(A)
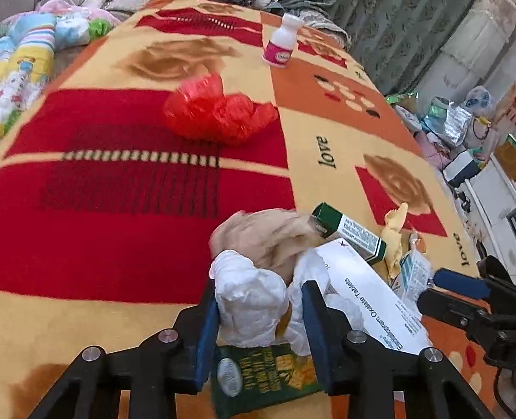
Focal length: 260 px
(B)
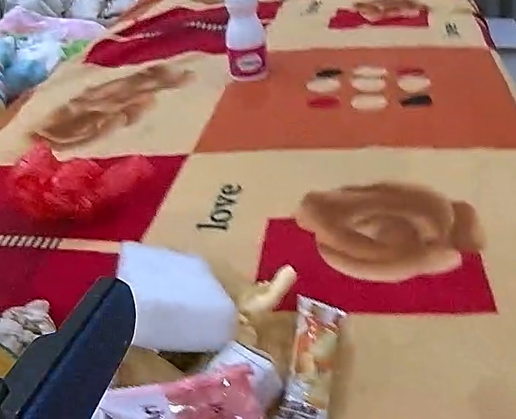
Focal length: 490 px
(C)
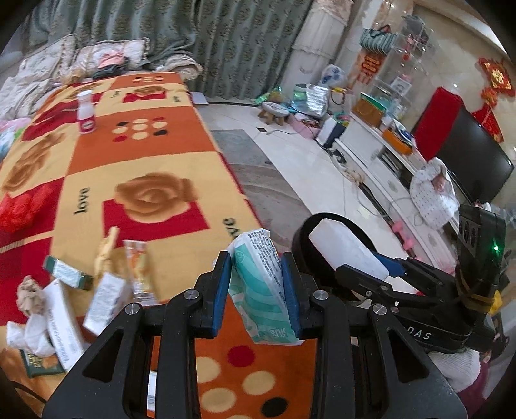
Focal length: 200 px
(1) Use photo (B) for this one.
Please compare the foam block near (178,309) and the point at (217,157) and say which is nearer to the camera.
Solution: the foam block near (178,309)
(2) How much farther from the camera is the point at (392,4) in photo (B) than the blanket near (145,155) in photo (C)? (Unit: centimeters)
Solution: 41.1 centimeters
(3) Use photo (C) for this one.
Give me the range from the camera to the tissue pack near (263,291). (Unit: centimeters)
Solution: 10.0 centimeters
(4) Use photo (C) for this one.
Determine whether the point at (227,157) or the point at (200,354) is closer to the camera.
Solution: the point at (200,354)
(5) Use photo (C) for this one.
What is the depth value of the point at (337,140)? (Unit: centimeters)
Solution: 166.5 centimeters
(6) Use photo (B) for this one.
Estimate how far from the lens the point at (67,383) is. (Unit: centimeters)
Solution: 8.4 centimeters
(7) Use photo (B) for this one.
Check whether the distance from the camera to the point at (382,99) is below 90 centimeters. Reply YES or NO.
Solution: YES
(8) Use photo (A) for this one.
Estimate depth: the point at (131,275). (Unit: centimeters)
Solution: 15.6 centimeters
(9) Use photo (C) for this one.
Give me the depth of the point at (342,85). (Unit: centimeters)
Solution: 164.3 centimeters
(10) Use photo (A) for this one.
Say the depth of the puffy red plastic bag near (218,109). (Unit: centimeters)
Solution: 22.2 centimeters
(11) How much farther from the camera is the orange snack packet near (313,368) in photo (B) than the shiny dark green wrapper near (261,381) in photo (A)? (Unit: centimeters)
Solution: 11.6 centimeters
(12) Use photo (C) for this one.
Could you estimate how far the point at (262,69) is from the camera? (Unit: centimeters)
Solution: 186.6 centimeters
